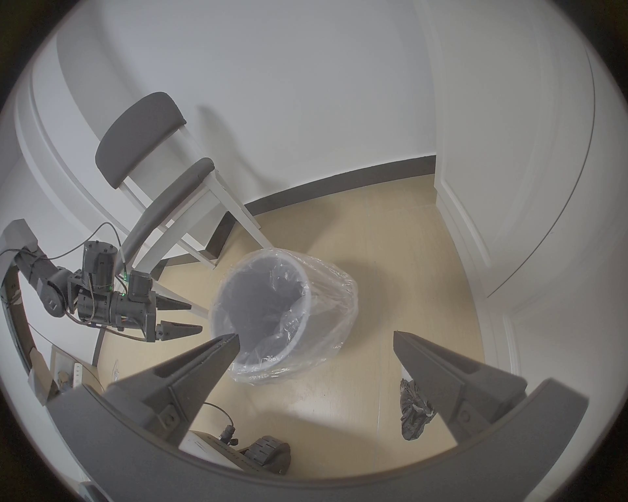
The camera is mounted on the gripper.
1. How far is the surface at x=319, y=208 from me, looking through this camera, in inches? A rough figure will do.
31
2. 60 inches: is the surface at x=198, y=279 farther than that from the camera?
No
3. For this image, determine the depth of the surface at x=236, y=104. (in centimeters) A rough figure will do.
49
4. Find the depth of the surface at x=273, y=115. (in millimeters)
528
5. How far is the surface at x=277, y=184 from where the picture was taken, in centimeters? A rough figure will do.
79
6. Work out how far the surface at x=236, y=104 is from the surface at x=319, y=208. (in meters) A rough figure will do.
0.57
